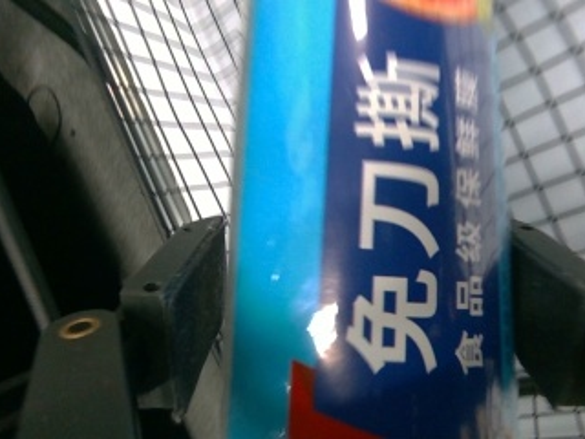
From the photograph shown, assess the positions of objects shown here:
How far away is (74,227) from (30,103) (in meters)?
0.46

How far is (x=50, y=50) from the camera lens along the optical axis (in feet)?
4.15

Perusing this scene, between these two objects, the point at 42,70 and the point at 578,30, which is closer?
the point at 578,30

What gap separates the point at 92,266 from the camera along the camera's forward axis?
1216mm

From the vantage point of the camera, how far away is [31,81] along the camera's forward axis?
1.34 metres

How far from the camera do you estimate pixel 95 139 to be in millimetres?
1241

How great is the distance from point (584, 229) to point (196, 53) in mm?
188

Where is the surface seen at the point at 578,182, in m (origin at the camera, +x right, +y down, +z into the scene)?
(0.101, -0.013, 0.134)

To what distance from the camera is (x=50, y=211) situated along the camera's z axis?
1.20m

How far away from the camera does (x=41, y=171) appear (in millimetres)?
1230

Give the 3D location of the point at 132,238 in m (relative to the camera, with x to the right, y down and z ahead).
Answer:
(-0.490, 0.059, 1.241)

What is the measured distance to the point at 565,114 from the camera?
13.3 centimetres

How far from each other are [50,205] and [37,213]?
0.05 m

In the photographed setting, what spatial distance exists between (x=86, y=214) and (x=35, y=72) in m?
0.50

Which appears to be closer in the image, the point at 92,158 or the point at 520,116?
the point at 520,116

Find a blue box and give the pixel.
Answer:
(372, 220)

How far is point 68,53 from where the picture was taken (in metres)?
1.23
